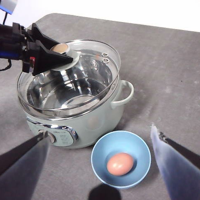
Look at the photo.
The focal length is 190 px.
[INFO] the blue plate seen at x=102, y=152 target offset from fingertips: Right: 0 cm, down: 19 cm, forward: 23 cm.
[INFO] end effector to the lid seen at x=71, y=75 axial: 39 cm.
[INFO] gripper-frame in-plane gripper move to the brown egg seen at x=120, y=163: Right: 4 cm, down: 19 cm.
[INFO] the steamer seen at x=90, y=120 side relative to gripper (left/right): Left.
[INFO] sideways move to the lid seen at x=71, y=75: Left: 8 cm.
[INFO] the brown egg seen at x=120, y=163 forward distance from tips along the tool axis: 20 cm.
